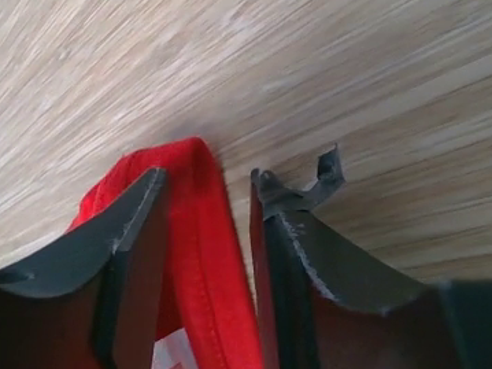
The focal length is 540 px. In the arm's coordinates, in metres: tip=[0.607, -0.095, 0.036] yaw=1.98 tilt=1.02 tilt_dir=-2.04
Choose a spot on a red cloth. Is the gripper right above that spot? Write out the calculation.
Red cloth: at (204, 296)
Going straight down, the gripper lands at: (244, 174)
Error right in the picture ≈ -0.003 m
Error up in the picture ≈ -0.036 m
Picture right, in the arm's axes = (cos(yaw), sin(yaw)) = (cos(1.98), sin(1.98)) = (-0.398, 0.917)
Picture up, in the arm's axes = (-sin(yaw), cos(yaw)) = (-0.917, -0.398)
Move = error right · picture right + error up · picture up = -0.003 · (-0.398, 0.917) + (-0.036) · (-0.917, -0.398) = (0.034, 0.012) m
New position = tip + move = (0.607, -0.095) + (0.034, 0.012) = (0.641, -0.083) m
Length of the move = √(0.034² + 0.012²) = 0.036 m
Lined up (within 0.02 m)? 0.036 ≥ 0.02, so no
